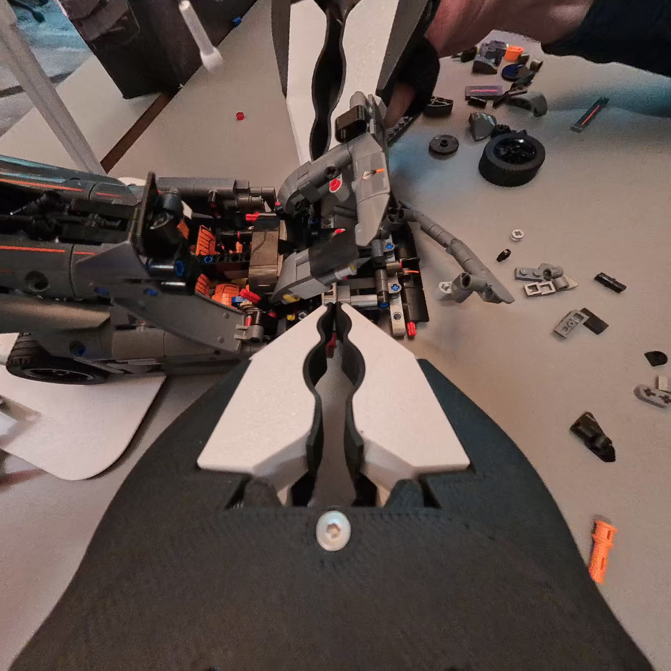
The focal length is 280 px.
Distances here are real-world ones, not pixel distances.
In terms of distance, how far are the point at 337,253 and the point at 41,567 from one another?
0.224 metres

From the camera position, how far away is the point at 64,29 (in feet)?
7.156

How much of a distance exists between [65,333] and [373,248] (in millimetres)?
170

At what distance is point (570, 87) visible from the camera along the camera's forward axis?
0.254 m

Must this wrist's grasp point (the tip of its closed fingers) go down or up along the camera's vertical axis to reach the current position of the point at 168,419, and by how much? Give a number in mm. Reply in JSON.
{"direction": "down", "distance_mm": 67}

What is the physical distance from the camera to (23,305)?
125 millimetres

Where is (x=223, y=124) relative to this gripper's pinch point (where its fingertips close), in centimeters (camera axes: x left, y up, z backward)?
(11.4, 20.0, -13.5)

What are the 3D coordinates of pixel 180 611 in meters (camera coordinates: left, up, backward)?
(0.022, -0.040, -0.041)

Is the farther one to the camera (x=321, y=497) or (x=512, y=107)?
(x=512, y=107)

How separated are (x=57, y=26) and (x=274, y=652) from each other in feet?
12.987

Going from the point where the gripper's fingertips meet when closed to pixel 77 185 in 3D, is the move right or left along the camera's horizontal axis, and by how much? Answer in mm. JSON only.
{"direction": "left", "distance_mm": 130}

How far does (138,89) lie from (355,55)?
32.3 centimetres

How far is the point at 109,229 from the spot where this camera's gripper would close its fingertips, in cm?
11.5

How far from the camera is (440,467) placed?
63 millimetres

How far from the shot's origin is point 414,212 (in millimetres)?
189

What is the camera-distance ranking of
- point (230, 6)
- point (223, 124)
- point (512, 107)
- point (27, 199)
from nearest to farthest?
1. point (27, 199)
2. point (512, 107)
3. point (223, 124)
4. point (230, 6)

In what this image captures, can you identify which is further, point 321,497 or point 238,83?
point 238,83

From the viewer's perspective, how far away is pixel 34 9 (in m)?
2.308

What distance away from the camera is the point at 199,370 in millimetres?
172

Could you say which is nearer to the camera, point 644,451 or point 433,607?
point 433,607

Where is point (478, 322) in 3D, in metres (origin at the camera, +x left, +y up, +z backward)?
(-0.090, 0.008, -0.177)

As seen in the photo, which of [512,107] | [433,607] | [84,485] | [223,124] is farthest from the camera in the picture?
[223,124]

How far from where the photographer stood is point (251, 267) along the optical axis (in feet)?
0.501

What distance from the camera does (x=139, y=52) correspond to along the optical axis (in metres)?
0.289

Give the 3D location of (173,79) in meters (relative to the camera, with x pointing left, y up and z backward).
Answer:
(0.181, 0.285, -0.314)

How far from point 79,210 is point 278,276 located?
0.321 feet

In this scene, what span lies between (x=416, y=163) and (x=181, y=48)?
30.0 centimetres
